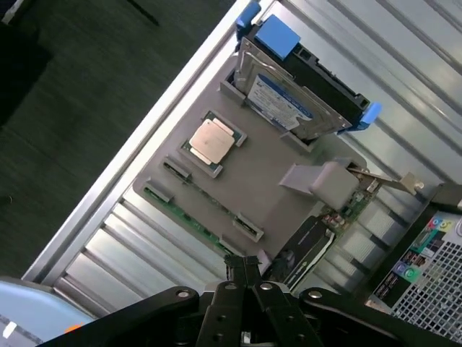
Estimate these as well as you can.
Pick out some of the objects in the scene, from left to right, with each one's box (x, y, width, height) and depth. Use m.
1. gray plastic tray: [134, 56, 232, 201]; 0.349 m
2. green RAM module: [144, 187, 90, 67]; 0.330 m
3. CPU processor: [180, 111, 66, 67]; 0.332 m
4. hard drive: [234, 15, 136, 127]; 0.214 m

